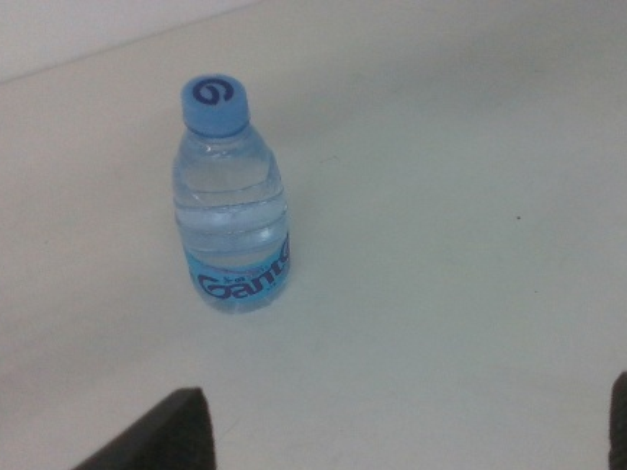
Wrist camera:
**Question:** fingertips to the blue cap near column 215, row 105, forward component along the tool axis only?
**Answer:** 8.5 inches

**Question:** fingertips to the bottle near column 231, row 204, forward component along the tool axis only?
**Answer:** 9.0 inches

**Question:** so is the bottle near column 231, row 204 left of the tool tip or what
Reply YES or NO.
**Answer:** YES

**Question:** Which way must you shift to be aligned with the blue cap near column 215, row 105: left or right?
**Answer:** Left

